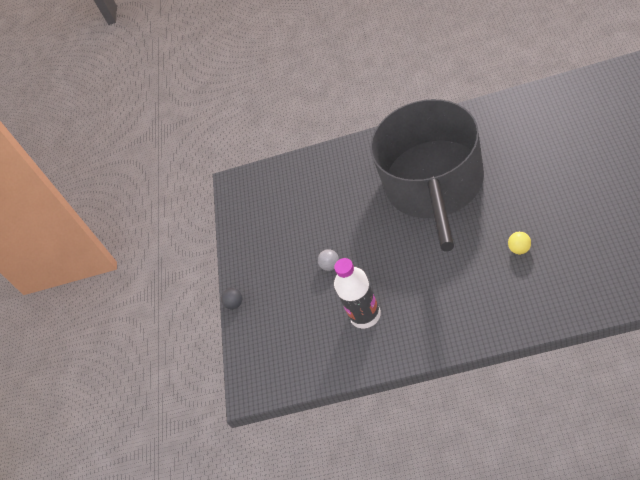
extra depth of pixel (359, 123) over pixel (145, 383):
0.4 m
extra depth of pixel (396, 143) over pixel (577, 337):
0.3 m
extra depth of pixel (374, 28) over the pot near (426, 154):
1.7 m
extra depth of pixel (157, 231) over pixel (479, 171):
1.4 m
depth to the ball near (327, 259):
1.5 m
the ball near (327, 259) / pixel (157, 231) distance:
1.6 m
